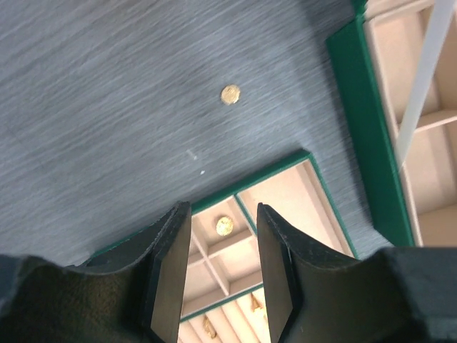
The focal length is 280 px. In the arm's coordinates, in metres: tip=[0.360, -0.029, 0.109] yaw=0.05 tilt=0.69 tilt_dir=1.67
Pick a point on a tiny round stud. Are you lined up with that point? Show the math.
Tiny round stud: pixel (230, 93)
Spot straight below the gripper: (228, 173)
Error right in the image: about 0.002 m
Error up in the image: about 0.066 m
Image right, in the arm's axes = (cos(yaw), sin(yaw)) = (cos(0.05), sin(0.05)) = (0.999, 0.050)
Image up, in the arm's axes = (-sin(yaw), cos(yaw)) = (-0.050, 0.999)
Move = error right * image right + error up * image up = 0.002 * (0.999, 0.050) + 0.066 * (-0.050, 0.999) = (-0.001, 0.066) m
Goal = tip + move = (0.360, -0.029) + (-0.001, 0.066) = (0.359, 0.037) m
Distance to move = sqrt((-0.001)^2 + 0.066^2) = 0.066 m
Lined up (within 0.02 m)? 0.066 >= 0.02, so no
